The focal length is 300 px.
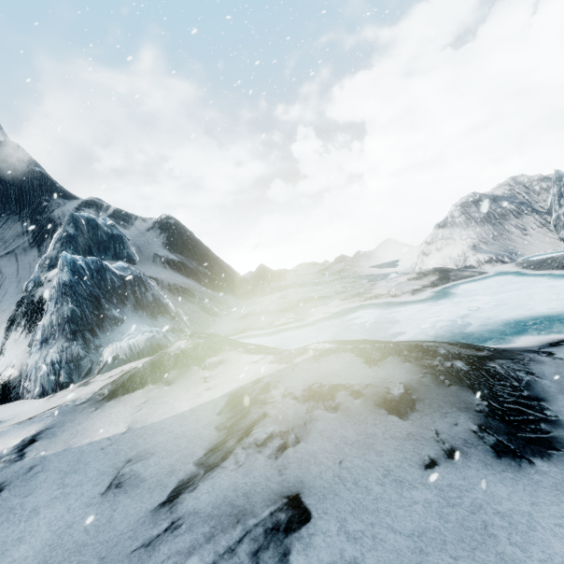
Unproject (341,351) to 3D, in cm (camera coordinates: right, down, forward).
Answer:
(123, 144, 615)

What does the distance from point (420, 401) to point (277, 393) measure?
91.8 inches

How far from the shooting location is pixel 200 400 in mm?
6462

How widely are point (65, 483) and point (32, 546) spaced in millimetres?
1223

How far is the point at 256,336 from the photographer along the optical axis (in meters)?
14.2

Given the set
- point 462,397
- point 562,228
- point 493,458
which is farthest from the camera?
point 562,228

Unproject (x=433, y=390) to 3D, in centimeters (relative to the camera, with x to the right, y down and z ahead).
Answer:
(218, 156, 426)

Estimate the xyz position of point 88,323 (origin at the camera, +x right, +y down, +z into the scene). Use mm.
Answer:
(-8676, 1876, 13508)

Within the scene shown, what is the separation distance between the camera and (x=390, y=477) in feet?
10.3

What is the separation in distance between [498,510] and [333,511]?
1428 mm

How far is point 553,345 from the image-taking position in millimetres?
5844

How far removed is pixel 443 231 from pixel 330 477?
23.1 m

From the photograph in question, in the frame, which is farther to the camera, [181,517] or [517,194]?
[517,194]

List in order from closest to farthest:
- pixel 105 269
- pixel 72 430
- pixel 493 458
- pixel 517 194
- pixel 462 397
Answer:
1. pixel 493 458
2. pixel 462 397
3. pixel 72 430
4. pixel 105 269
5. pixel 517 194

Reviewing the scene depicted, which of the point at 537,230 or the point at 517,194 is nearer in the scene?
the point at 537,230

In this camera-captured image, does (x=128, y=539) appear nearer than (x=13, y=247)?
Yes

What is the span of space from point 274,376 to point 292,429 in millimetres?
1914

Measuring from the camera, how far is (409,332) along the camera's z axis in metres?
9.95

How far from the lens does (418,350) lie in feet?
17.1

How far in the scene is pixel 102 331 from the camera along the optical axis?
13.6 meters

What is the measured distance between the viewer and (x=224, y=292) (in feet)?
85.4

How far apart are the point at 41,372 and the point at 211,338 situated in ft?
23.2

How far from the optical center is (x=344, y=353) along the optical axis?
19.8ft
